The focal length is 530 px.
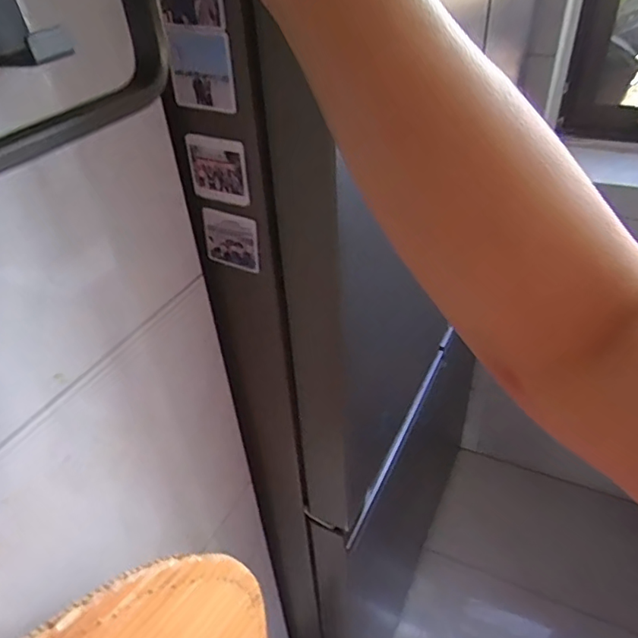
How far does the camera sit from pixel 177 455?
0.492 m

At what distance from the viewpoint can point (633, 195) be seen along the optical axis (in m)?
1.061

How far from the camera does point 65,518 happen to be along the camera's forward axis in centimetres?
37.7

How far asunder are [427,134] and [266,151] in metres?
0.202

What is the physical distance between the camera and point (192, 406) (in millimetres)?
494

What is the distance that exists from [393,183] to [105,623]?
1.059 ft

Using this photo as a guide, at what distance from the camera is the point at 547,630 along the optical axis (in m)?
2.033

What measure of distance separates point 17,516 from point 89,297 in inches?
5.83

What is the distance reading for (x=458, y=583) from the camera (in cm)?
212.8

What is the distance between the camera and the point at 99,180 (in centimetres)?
34.1

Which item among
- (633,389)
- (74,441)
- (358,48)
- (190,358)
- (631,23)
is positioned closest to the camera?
(358,48)

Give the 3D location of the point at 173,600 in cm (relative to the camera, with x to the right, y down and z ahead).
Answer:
(-11.0, 21.3, 39.9)

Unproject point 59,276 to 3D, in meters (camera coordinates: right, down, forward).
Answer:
(-0.165, -0.027, 0.335)

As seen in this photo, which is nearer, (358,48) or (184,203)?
(358,48)

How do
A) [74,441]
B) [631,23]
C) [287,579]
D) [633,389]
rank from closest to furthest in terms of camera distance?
[633,389], [74,441], [287,579], [631,23]

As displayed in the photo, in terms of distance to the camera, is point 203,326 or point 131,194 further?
point 203,326

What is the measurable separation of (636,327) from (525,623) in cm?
231.0

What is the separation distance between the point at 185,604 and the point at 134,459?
0.121 m

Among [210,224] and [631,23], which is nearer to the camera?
[210,224]

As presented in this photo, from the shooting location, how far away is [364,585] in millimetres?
2418

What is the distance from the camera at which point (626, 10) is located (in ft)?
4.096

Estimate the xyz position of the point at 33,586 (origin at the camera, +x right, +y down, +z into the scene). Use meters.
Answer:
(-0.201, 0.188, 0.369)

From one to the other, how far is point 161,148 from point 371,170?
22.6cm
